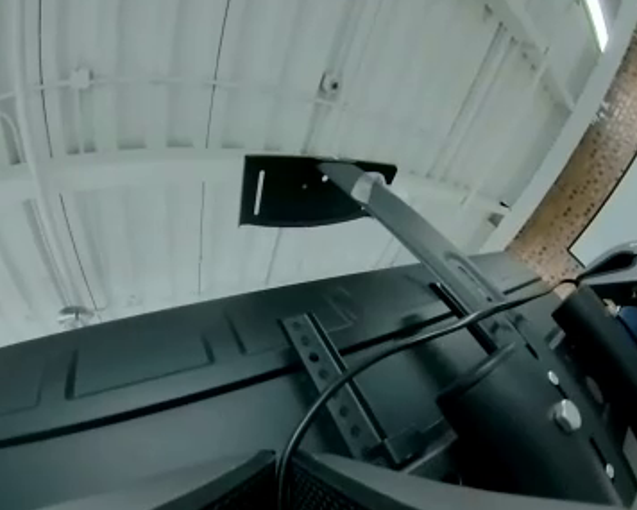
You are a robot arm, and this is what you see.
How far off is the surface at (133, 330) from the surface at (249, 425) in metres? about 0.153 meters
What depth does the camera see the surface at (249, 425) at in metres? about 0.163 meters
Estimate how far the surface at (117, 228) lies from the surface at (321, 265) in the physical scene. Report lengths in metres. about 1.628 meters
Work out how far the surface at (281, 178) is from the surface at (292, 224). Report lengths in metres. about 0.086 meters
Give me the difference in range between the surface at (292, 224) and the surface at (133, 330), the first being farther. Report lengths in metres. about 0.217 meters
Estimate the distance from the camera to the surface at (56, 172). Report lengths in metres. about 0.833 meters
Report the depth value at the surface at (117, 228). Report lengths in metres. about 1.267 meters
